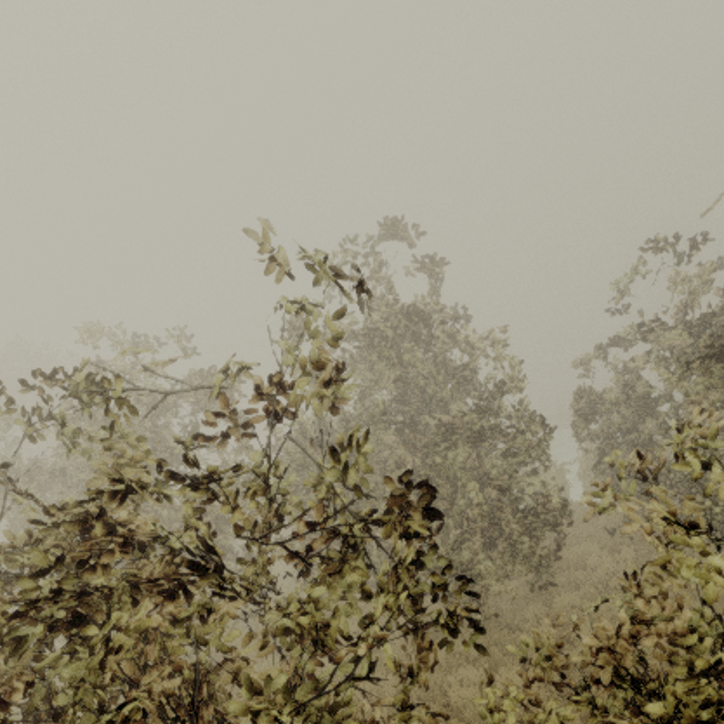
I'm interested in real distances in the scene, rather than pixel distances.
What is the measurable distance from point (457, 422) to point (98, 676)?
666cm

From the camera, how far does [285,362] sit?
2539 millimetres

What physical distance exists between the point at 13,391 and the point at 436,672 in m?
30.4

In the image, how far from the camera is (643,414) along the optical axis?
1012cm

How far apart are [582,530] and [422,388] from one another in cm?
582

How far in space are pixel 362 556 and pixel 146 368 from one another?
5.25 ft

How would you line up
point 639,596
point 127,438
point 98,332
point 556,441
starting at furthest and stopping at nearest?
point 556,441
point 98,332
point 127,438
point 639,596

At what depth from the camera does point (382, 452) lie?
9664 millimetres

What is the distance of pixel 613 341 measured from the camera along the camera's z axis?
1111cm

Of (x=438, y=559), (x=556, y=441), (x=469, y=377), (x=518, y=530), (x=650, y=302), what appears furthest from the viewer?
(x=650, y=302)

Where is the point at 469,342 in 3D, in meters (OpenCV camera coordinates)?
(2.00, -0.28, 10.23)

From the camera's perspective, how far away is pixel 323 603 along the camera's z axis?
214cm

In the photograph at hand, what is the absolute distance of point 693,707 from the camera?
140 centimetres

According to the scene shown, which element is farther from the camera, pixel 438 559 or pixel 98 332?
pixel 98 332

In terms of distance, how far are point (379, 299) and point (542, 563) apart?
16.8ft

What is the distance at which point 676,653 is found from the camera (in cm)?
189

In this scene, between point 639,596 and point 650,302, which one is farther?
point 650,302

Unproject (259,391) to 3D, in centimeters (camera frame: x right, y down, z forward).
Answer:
(-50, 17, 280)

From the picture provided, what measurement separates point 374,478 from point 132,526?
7.17m

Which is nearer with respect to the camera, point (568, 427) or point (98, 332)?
point (98, 332)

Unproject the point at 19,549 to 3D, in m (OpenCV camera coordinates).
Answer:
(-2.26, 1.27, 3.64)

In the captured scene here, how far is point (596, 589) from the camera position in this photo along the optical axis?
31.4 ft
